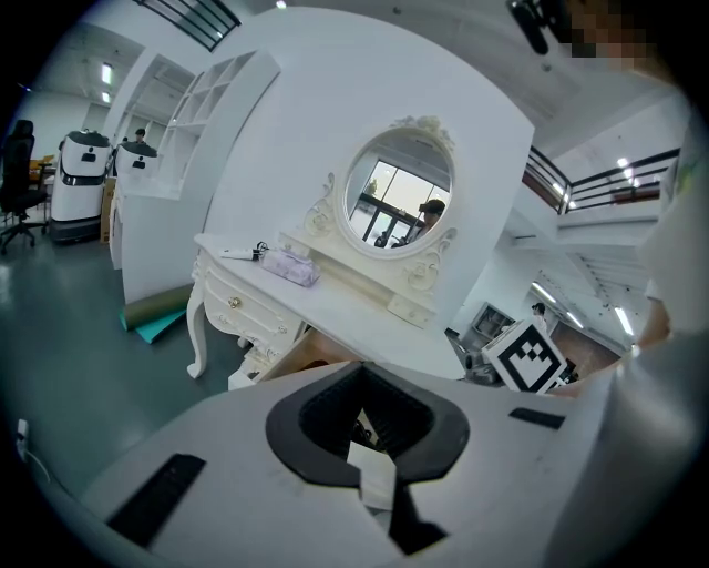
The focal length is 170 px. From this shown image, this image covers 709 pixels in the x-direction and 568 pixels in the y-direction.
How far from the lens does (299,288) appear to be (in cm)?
45.9

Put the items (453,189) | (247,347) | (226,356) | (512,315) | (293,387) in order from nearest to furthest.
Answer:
1. (293,387)
2. (453,189)
3. (226,356)
4. (247,347)
5. (512,315)

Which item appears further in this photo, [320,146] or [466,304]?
[466,304]

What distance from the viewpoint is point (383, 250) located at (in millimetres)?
708

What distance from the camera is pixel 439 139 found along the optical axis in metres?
0.553

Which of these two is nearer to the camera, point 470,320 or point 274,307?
point 274,307

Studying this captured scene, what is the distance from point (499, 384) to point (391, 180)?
0.806 m

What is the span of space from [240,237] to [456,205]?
0.890 metres

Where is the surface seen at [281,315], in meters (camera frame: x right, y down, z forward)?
(-0.193, 0.086, 0.404)

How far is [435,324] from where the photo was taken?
735 millimetres

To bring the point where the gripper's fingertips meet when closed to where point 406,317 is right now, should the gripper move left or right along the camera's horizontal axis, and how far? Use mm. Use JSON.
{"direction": "right", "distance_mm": 175}

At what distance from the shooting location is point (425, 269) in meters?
0.678

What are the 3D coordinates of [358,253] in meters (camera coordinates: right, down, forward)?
(0.005, -0.126, 0.725)

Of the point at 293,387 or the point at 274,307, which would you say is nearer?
the point at 293,387

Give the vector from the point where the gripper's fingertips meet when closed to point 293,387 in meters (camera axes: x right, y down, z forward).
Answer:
(-0.039, -0.002, -0.039)

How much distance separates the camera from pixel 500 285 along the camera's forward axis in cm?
312.5

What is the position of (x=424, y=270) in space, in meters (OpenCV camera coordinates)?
(0.287, -0.051, 0.680)

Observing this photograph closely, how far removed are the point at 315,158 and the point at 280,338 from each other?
81.6 cm

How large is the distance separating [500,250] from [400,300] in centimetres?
397.4

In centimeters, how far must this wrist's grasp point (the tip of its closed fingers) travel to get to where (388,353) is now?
29.1

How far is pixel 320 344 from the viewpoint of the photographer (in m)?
0.447

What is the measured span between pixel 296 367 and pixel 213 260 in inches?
15.07

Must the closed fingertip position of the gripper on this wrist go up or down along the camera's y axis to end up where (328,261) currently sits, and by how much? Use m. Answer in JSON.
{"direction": "up", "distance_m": 0.141}

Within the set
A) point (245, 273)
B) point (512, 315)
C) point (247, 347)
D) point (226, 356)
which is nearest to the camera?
point (245, 273)

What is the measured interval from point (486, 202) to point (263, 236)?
1132 millimetres

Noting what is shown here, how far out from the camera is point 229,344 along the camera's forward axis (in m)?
0.904

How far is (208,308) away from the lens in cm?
45.2
